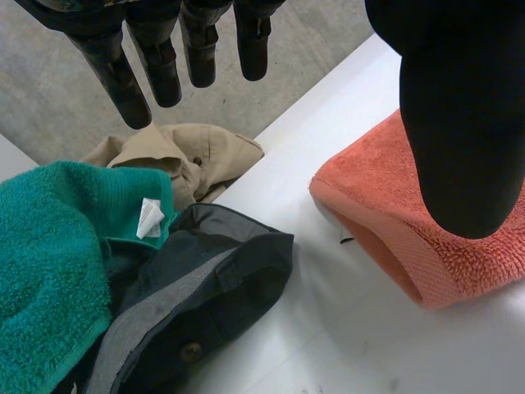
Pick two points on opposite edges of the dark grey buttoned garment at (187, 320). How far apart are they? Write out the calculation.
Real size ≈ 8.0 cm
Edge pixels: (134, 282), (222, 345)
Apparent size = sqrt((222 - 134)^2 + (345 - 282)^2) = 108 px
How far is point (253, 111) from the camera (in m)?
0.68
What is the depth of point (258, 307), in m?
0.24
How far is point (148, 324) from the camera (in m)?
0.17
